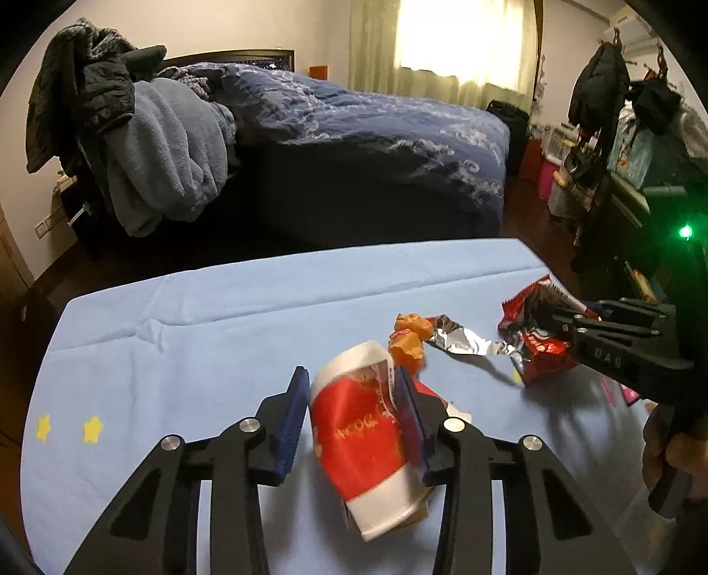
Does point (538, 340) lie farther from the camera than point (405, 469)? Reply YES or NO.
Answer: YES
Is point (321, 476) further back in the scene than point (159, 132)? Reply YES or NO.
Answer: NO
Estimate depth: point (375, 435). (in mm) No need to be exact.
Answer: ~93 mm
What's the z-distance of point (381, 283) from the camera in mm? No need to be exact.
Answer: ~222 mm
